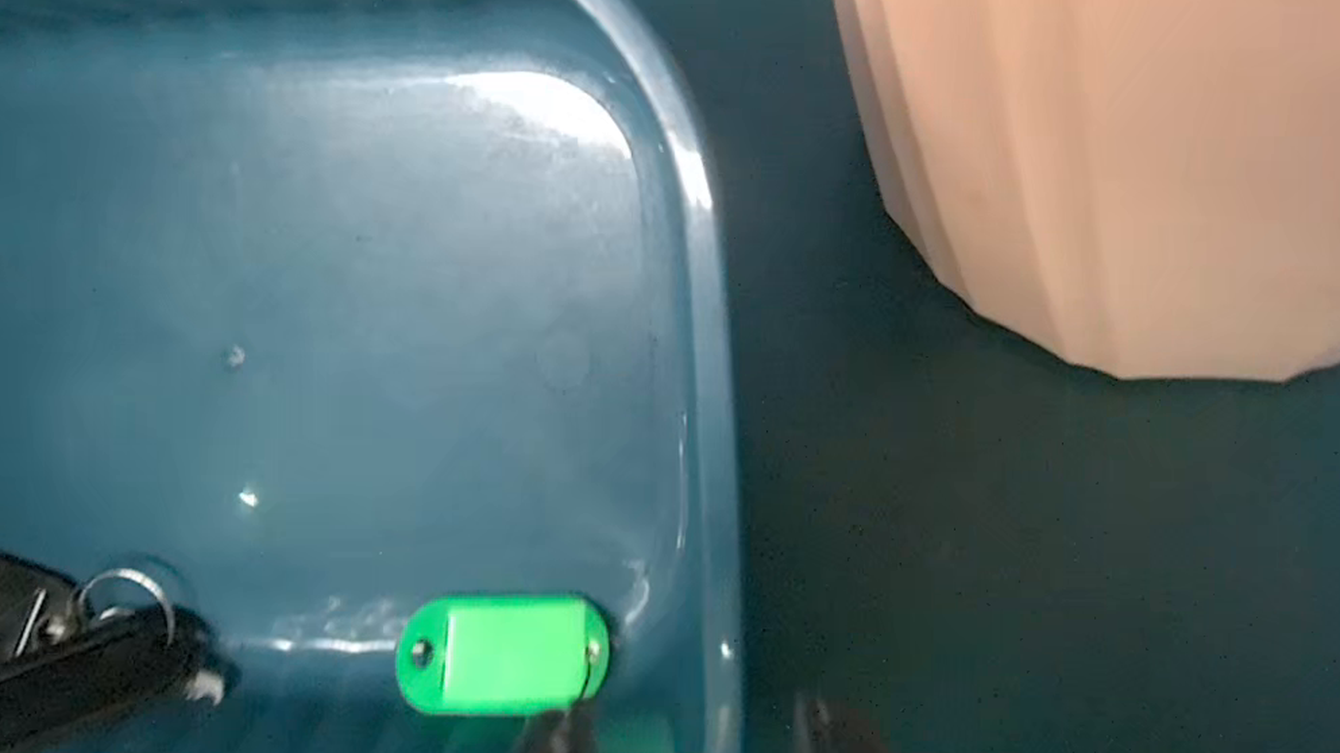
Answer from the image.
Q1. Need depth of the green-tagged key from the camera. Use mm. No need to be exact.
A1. 194

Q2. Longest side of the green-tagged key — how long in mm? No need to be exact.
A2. 48

